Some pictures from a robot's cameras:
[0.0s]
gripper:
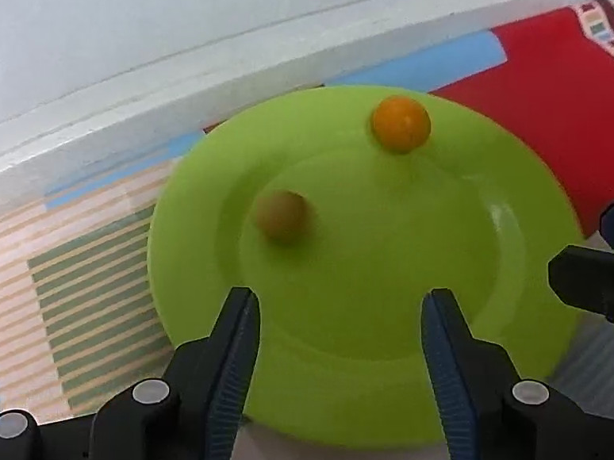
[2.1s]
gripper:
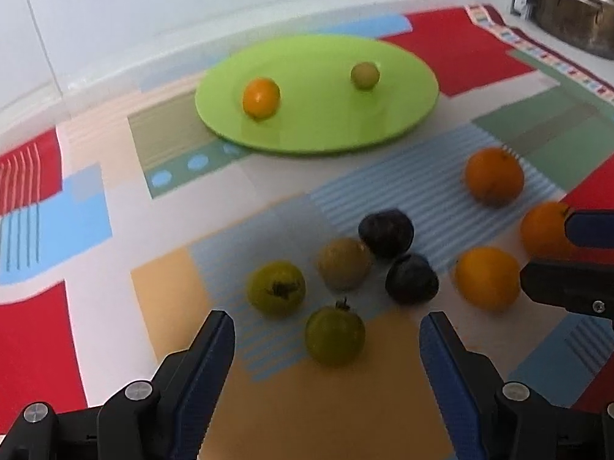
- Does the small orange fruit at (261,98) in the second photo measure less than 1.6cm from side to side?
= No.
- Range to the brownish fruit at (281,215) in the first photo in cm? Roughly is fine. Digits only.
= 23
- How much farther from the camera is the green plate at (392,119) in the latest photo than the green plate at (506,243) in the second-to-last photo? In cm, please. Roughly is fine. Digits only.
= 4
